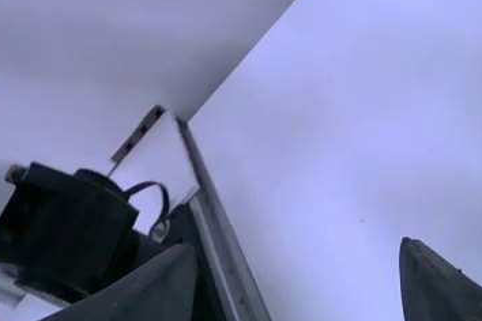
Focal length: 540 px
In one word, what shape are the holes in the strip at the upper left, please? Round
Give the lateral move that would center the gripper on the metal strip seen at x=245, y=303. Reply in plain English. With respect to the gripper tips, the lateral displacement of the metal strip seen at x=245, y=303 is 4.4 centimeters to the left.
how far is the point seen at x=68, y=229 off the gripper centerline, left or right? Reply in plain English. With respect to the gripper tips, the lateral displacement of the point seen at x=68, y=229 is 14.7 centimeters to the left.
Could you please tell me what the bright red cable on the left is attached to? The cable is black, not red; it appears attached to the black device.
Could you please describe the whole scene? A mostly bare, pale surface with a bluish tint fills the right side of the view, with a metal rail along its edge. On the left there is a bulky black device with a looped cable, near a white plate and a strip with holes. Dark gripper fingers show at the bottom of the picture.
